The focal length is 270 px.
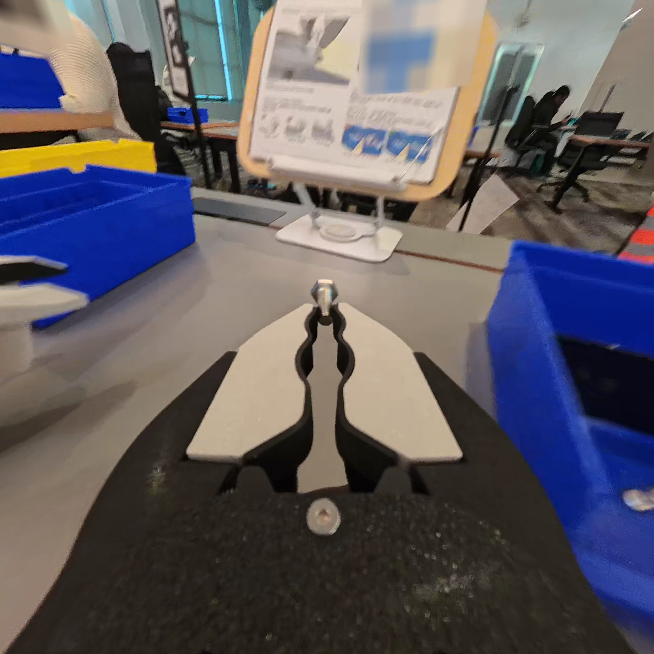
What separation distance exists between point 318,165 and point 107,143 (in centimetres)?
62.2

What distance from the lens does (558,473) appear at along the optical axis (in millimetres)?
135

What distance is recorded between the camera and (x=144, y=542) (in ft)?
0.151

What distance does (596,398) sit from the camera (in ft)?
0.764

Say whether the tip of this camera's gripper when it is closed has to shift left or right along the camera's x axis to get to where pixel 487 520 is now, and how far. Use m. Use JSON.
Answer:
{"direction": "right", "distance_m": 0.031}

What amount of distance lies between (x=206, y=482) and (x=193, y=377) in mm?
231

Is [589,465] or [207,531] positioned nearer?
[207,531]

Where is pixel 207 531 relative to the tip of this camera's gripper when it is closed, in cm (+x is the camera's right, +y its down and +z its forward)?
(-2.0, 4.5, -9.6)

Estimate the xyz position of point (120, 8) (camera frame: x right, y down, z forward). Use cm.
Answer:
(-323.6, -497.7, 429.0)

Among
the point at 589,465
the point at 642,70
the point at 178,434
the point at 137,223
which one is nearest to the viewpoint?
the point at 178,434

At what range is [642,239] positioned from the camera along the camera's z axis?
1.310m

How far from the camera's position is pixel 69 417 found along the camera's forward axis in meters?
0.226

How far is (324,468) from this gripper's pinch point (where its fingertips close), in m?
0.132

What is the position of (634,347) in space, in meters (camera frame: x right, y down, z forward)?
(0.354, 0.024, 0.316)

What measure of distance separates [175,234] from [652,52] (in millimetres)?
7515

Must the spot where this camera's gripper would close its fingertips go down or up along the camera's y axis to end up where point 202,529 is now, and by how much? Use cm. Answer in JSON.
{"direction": "down", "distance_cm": 4.4}

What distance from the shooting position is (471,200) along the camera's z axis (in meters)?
1.670

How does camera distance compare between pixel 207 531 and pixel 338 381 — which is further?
pixel 338 381

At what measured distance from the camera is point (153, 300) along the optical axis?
0.356 m

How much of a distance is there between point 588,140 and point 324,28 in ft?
13.960

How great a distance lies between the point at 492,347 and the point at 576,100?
7.055 meters

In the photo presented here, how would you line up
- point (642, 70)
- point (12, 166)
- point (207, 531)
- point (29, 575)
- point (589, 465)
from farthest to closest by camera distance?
1. point (642, 70)
2. point (12, 166)
3. point (29, 575)
4. point (589, 465)
5. point (207, 531)

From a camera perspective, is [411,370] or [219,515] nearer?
[219,515]

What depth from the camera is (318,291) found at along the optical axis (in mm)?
148

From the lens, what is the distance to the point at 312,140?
409mm

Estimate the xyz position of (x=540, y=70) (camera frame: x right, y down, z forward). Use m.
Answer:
(3.536, -4.253, 4.547)

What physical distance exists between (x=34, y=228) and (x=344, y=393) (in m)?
0.359
